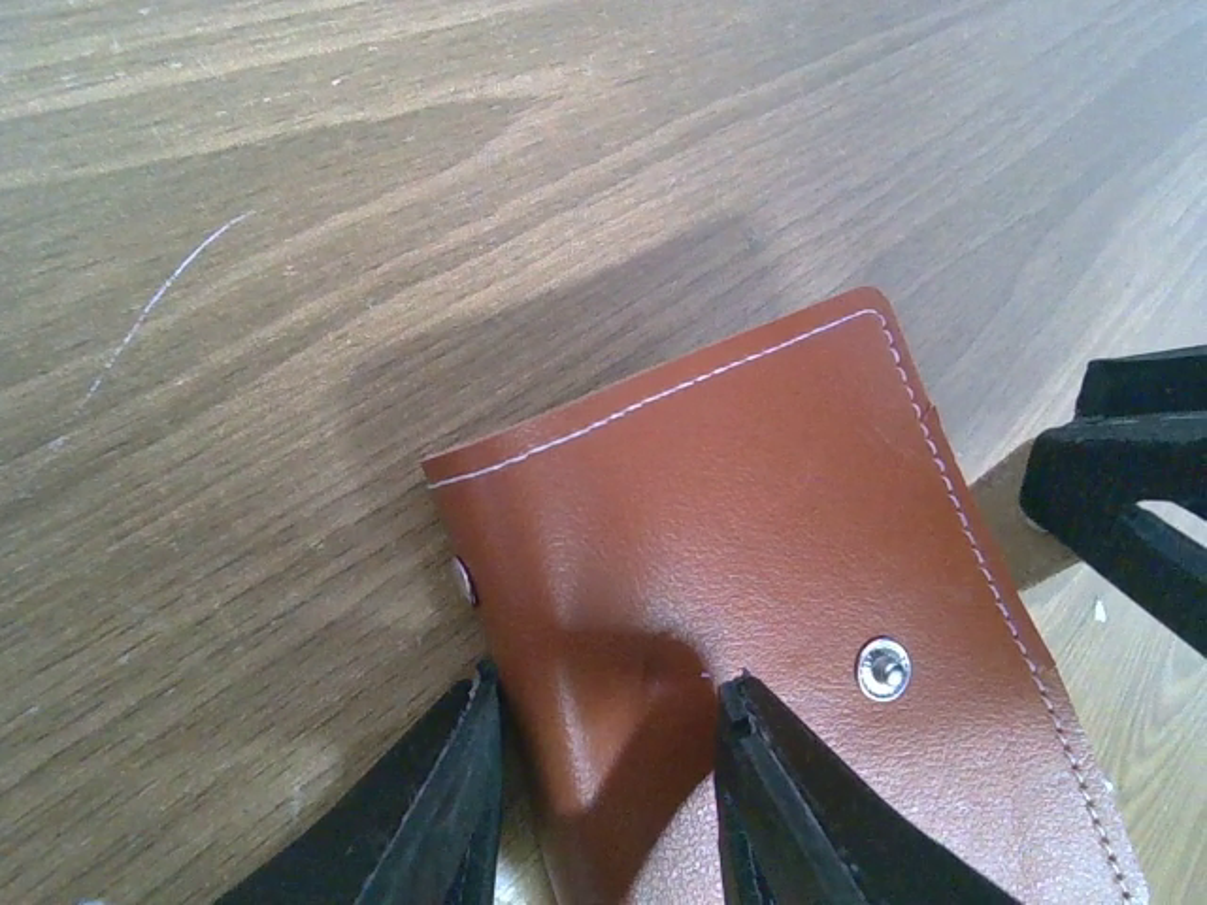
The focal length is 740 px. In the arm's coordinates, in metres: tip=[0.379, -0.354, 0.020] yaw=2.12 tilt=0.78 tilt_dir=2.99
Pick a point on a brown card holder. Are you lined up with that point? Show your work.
Brown card holder: at (751, 508)
Going straight down, the gripper lands at: (606, 725)
Gap right in the image ≈ 0.018 m
Gap up in the image ≈ 0.028 m
Image right, in the arm's axes = (cos(yaw), sin(yaw)) = (cos(2.12), sin(2.12)) = (-0.522, 0.853)
Image up, in the arm's axes = (-sin(yaw), cos(yaw)) = (-0.853, -0.522)
Move = gap right × image right + gap up × image up = 0.018 × (-0.522, 0.853) + 0.028 × (-0.853, -0.522) = (-0.033, 0.001) m
Goal = tip + move = (0.379, -0.354) + (-0.033, 0.001) = (0.346, -0.353) m
Length of the move = √((-0.033)² + 0.001²) = 0.033 m
Lined up (within 0.02 m)? 0.033 ≥ 0.02, so no
